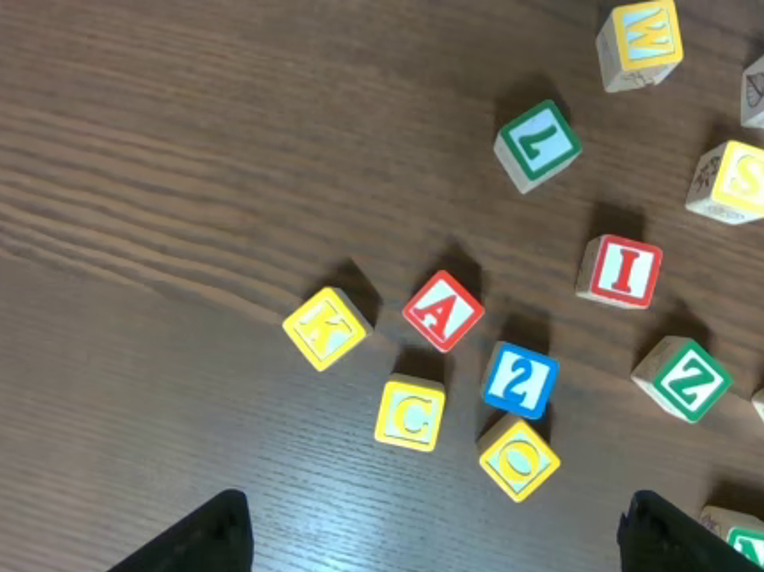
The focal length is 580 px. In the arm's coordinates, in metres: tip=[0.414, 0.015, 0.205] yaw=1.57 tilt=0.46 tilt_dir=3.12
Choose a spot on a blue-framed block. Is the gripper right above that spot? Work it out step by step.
Blue-framed block: pixel (512, 402)
Where the gripper would land: (425, 393)
Offset right in the picture: about 0.042 m
Offset up in the picture: about -0.004 m
Picture right, in the arm's axes = (cos(yaw), sin(yaw)) = (cos(1.57), sin(1.57)) = (0.001, 1.000)
Picture up, in the arm's axes = (-sin(yaw), cos(yaw)) = (-1.000, 0.001)
Move = offset right * picture right + offset up * picture up = 0.042 * (0.001, 1.000) + (-0.004) * (-1.000, 0.001) = (0.004, 0.042) m
Goal = tip + move = (0.414, 0.015) + (0.004, 0.042) = (0.418, 0.057) m
Length of the move = sqrt(0.004^2 + 0.042^2) = 0.042 m
Lined up (within 0.02 m)? 0.042 >= 0.02, so no
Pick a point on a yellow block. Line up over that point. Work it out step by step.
Yellow block: pixel (327, 327)
Where the gripper would land: (425, 393)
Offset right in the picture: about -0.047 m
Offset up in the picture: about 0.031 m
Picture right, in the arm's axes = (cos(yaw), sin(yaw)) = (cos(1.57), sin(1.57)) = (0.001, 1.000)
Picture up, in the arm's axes = (-sin(yaw), cos(yaw)) = (-1.000, 0.001)
Move = offset right * picture right + offset up * picture up = -0.047 * (0.001, 1.000) + 0.031 * (-1.000, 0.001) = (-0.031, -0.047) m
Goal = tip + move = (0.414, 0.015) + (-0.031, -0.047) = (0.383, -0.032) m
Length of the move = sqrt((-0.031)^2 + (-0.047)^2) = 0.056 m
Lined up already (within 0.02 m)? 0.056 >= 0.02, so no
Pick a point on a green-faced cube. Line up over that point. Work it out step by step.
Green-faced cube: pixel (537, 141)
Where the gripper would land: (425, 393)
Offset right in the picture: about 0.052 m
Offset up in the picture: about 0.121 m
Picture right, in the arm's axes = (cos(yaw), sin(yaw)) = (cos(1.57), sin(1.57)) = (0.001, 1.000)
Picture up, in the arm's axes = (-sin(yaw), cos(yaw)) = (-1.000, 0.001)
Move = offset right * picture right + offset up * picture up = 0.052 * (0.001, 1.000) + 0.121 * (-1.000, 0.001) = (-0.121, 0.052) m
Goal = tip + move = (0.414, 0.015) + (-0.121, 0.052) = (0.293, 0.067) m
Length of the move = sqrt((-0.121)^2 + 0.052^2) = 0.132 m
Lined up already (within 0.02 m)? 0.132 >= 0.02, so no
